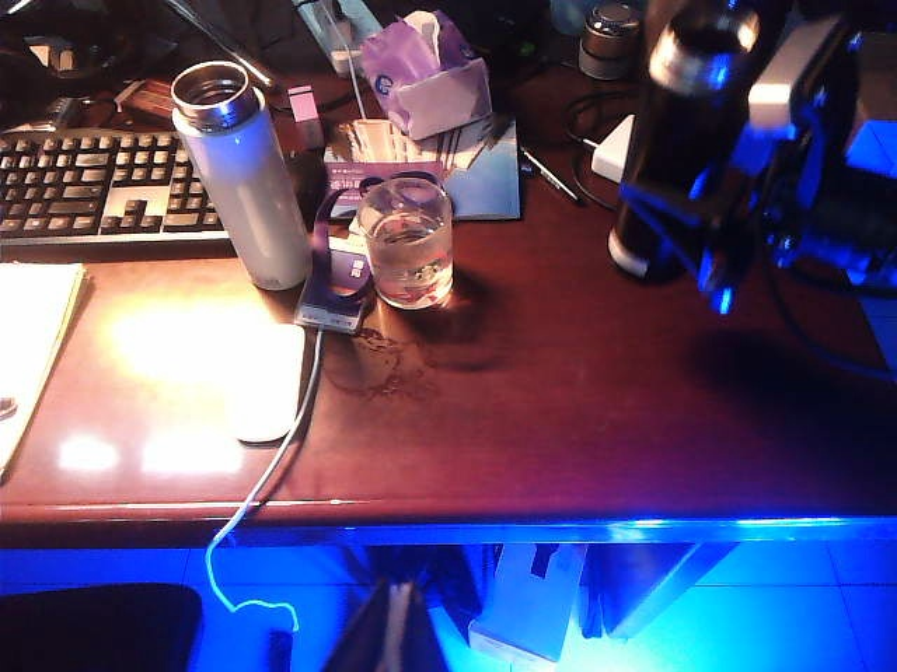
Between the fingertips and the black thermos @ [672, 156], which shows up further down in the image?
The fingertips are further down in the image.
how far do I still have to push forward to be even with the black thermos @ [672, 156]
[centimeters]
34 cm ahead.
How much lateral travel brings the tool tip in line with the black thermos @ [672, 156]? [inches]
Probably 5 in right.
